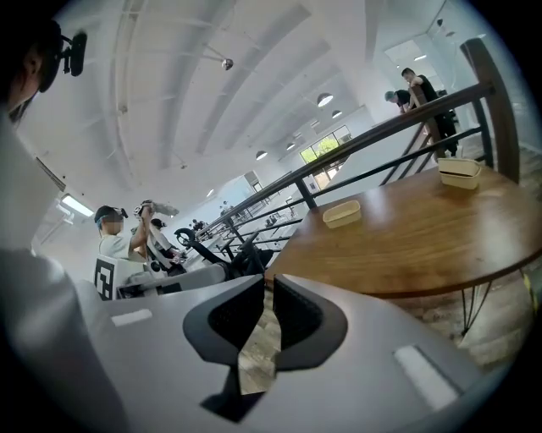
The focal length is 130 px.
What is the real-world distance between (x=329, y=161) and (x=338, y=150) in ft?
0.282

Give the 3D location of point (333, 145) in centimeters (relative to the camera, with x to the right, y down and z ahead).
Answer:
(296.6, -331.3, 533.2)

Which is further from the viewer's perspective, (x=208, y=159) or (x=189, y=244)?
(x=208, y=159)

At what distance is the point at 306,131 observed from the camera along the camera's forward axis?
545.7 centimetres

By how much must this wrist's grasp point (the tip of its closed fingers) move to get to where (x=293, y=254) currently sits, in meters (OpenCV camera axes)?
(0.105, 0.122, 0.436)

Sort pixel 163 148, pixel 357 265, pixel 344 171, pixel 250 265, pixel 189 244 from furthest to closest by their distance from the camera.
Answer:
pixel 163 148 → pixel 344 171 → pixel 250 265 → pixel 189 244 → pixel 357 265

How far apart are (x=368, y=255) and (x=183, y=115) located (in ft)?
14.343

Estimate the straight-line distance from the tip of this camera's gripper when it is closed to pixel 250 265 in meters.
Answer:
1.158

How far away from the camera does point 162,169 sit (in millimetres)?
3841

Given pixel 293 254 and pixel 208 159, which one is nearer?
pixel 293 254

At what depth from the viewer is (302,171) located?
901mm

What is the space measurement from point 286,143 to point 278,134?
84.5cm

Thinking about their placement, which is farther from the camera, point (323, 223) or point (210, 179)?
point (210, 179)

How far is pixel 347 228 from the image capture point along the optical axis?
467 mm

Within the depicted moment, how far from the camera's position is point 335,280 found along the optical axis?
31.1 centimetres

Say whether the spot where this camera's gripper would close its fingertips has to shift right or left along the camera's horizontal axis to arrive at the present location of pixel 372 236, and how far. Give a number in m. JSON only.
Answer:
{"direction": "right", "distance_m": 0.337}

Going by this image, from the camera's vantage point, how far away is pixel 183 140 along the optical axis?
3355 millimetres

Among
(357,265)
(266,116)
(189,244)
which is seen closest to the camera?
(357,265)

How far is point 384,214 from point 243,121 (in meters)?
5.079

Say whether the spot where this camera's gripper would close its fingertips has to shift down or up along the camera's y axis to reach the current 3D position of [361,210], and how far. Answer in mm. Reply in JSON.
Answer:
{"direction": "up", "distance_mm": 72}

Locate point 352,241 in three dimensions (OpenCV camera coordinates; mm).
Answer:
(283, 94, 395)

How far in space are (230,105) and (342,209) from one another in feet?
14.040

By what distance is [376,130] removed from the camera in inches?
20.29

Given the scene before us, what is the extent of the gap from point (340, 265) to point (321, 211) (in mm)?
471

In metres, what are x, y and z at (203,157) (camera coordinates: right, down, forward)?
(-2.764, -2.333, 4.670)

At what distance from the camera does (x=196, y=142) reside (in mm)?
3767

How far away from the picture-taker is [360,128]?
4211 mm
